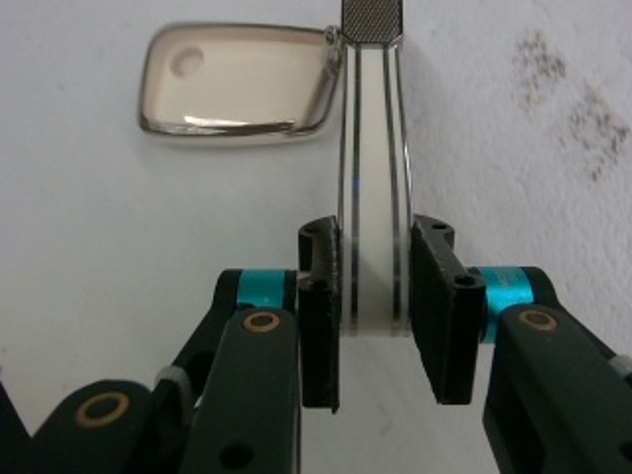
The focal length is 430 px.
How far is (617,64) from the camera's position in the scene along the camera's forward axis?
0.444 ft

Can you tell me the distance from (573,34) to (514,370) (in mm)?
130

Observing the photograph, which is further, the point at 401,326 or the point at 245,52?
the point at 245,52

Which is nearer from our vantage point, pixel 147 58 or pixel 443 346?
pixel 443 346

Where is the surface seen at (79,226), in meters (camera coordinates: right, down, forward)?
(-0.085, -0.004, 0.157)

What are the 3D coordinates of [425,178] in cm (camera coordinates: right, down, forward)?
(3.6, -1.9, 13.9)

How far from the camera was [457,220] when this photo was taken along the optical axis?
0.135m

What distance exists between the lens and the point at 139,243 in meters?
0.152

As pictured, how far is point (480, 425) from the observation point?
0.124 metres

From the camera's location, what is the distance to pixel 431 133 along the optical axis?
0.464 feet

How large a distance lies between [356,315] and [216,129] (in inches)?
3.72

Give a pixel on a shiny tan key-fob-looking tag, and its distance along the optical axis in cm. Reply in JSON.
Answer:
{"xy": [237, 91], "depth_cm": 15.6}

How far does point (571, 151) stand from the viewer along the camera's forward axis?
0.133 meters

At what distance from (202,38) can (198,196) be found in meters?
0.062

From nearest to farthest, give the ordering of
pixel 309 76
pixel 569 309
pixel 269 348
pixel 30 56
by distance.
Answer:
pixel 269 348 < pixel 569 309 < pixel 309 76 < pixel 30 56

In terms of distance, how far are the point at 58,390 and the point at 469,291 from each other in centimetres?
14.4

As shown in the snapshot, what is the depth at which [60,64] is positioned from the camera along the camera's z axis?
17.1 centimetres

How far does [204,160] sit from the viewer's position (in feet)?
0.503
